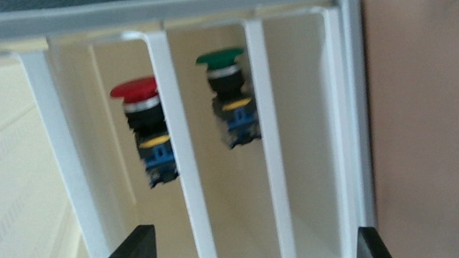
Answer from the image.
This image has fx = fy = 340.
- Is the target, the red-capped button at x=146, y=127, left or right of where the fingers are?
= left
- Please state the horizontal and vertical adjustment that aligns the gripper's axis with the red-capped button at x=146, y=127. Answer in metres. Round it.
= 0.09 to the left, 0.05 up
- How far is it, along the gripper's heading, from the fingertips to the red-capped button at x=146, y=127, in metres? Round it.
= 0.09
